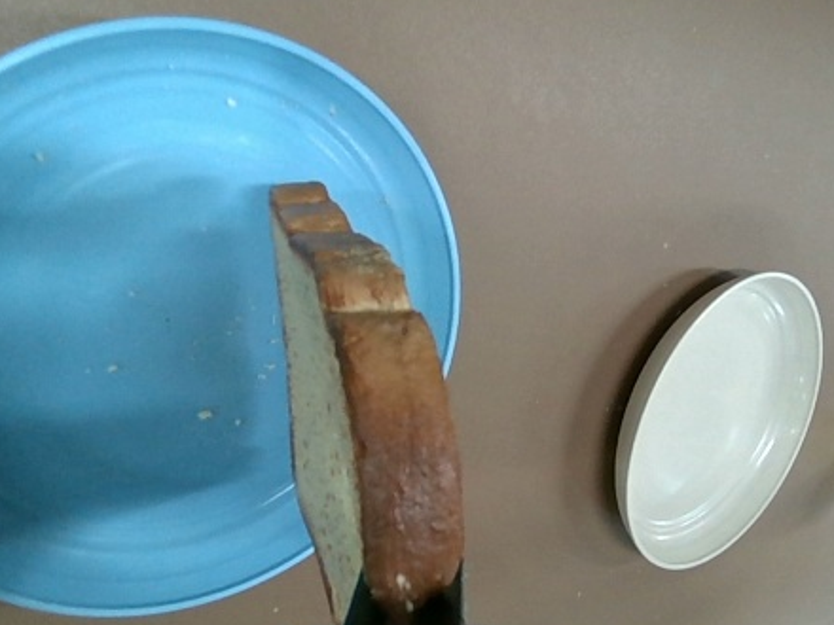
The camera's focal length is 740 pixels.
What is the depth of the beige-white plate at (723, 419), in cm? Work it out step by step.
Real size ≈ 19.7 cm
Opposite edges: (647, 559), (789, 274)
Size in pixels = sqrt((789 - 647)^2 + (559 - 274)^2) = 318 px
Distance = focal length * real size / size in pixels = 740 * 19.7 / 318 = 45.8 cm
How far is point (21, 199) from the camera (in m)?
0.211
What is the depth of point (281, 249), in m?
0.189
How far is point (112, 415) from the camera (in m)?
0.244
